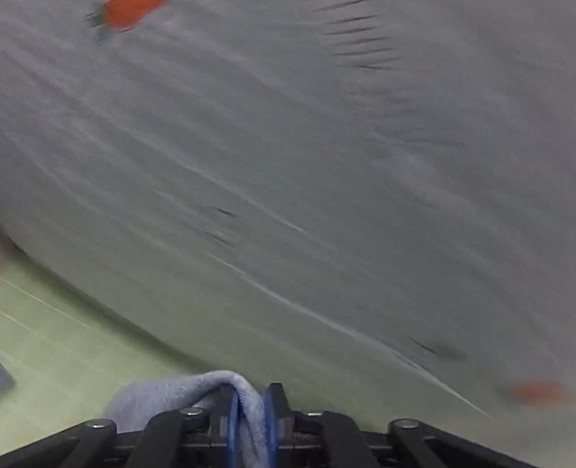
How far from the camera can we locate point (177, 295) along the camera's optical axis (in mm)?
376

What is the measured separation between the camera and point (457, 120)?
23.8cm

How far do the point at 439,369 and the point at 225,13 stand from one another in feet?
1.021

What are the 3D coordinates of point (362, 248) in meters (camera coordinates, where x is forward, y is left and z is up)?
(0.298, -0.051, -0.009)

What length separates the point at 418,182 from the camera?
0.863 feet

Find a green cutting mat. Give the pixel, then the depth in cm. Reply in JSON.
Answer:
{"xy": [51, 339], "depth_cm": 41.4}

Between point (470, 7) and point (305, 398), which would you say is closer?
point (470, 7)

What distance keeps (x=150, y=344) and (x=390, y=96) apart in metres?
0.381

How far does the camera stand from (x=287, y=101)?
0.863 feet

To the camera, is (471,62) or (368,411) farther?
(368,411)

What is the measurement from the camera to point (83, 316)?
46.5 cm

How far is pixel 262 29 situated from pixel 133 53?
0.099 metres

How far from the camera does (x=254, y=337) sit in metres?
0.375

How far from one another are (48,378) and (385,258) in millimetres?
339

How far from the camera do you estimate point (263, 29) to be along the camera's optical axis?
246 millimetres

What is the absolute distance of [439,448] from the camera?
8.4cm

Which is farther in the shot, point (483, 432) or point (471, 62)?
point (483, 432)

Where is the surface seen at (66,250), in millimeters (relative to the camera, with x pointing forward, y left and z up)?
(406, 227, -12)

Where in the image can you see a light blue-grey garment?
(183,390)
